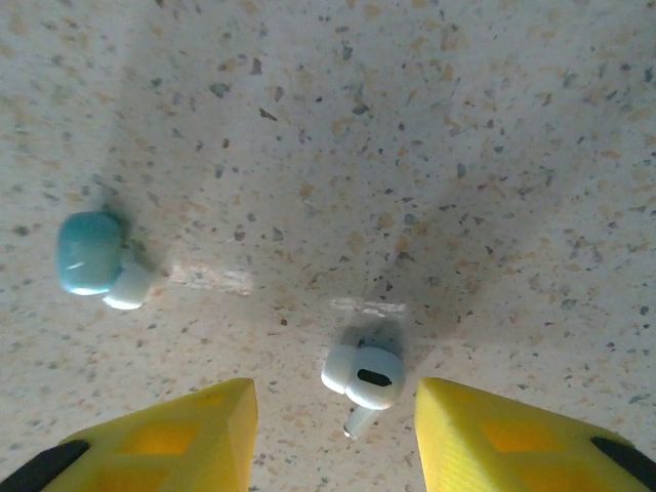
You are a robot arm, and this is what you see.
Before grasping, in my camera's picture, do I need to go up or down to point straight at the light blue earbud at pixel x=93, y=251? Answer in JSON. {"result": "up"}
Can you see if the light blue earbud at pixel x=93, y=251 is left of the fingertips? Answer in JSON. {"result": true}
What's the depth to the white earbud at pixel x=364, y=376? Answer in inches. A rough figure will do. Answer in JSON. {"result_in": 4}
